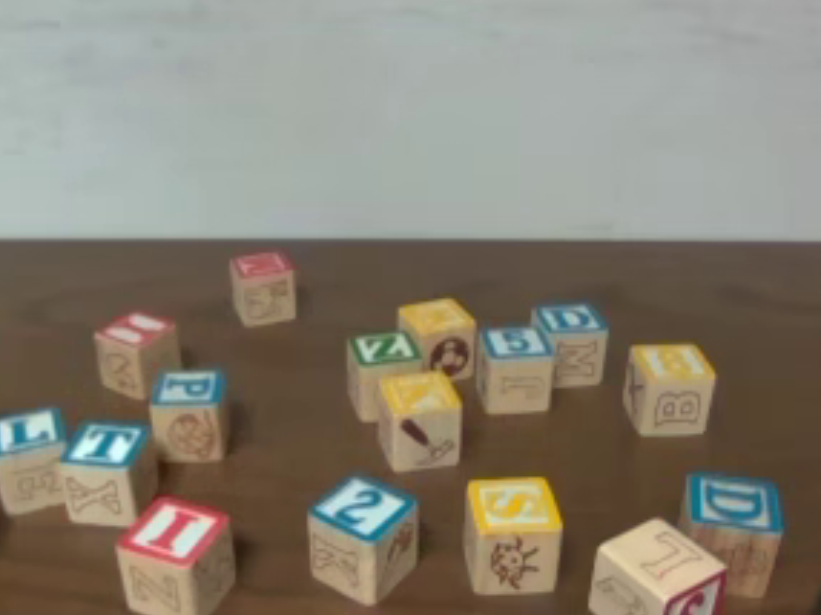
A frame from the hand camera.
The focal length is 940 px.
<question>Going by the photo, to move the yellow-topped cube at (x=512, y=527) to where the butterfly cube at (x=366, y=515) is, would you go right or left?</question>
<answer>left</answer>
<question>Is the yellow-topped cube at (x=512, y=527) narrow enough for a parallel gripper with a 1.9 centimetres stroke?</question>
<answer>no</answer>
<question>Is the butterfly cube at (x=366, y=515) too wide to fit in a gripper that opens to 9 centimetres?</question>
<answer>no</answer>
